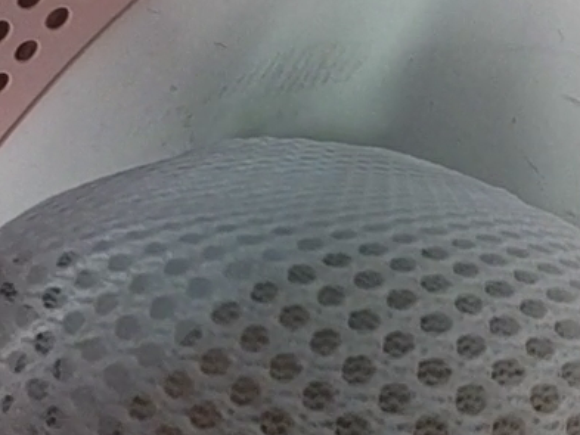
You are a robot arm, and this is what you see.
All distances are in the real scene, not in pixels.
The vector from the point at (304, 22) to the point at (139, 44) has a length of 2.3 inches.
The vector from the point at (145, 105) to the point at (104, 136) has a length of 0.7 inches.
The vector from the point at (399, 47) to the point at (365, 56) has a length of 0.4 inches.
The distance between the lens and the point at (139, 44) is 6.5 inches.
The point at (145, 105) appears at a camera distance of 6.4 inches.
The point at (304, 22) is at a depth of 6.1 inches.
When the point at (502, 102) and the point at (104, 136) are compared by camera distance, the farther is the point at (104, 136).
